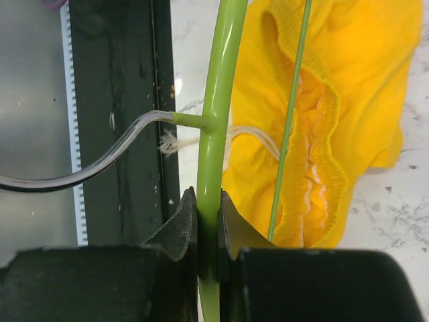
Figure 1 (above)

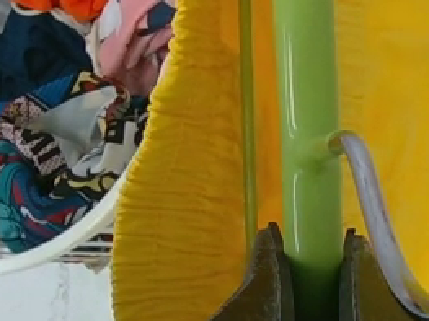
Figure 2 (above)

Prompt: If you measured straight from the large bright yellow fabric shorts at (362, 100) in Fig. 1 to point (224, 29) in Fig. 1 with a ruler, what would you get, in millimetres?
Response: 287 mm

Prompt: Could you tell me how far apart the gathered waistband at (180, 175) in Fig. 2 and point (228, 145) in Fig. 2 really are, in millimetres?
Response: 17 mm

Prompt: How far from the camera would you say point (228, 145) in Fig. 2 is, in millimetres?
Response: 194 mm

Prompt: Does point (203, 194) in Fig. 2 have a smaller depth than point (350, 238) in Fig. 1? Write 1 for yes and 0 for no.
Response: 1

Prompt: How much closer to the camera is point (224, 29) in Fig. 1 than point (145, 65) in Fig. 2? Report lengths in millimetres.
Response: 459 mm

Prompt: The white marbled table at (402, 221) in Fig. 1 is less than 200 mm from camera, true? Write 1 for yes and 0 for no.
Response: 0

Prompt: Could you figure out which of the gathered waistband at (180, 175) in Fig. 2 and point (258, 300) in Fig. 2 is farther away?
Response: The gathered waistband at (180, 175) in Fig. 2

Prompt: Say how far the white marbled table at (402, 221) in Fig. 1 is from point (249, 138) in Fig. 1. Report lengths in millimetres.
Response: 257 mm

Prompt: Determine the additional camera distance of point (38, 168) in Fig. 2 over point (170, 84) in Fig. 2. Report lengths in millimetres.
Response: 321 mm

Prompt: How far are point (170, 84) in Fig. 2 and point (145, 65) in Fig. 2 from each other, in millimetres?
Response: 376 mm

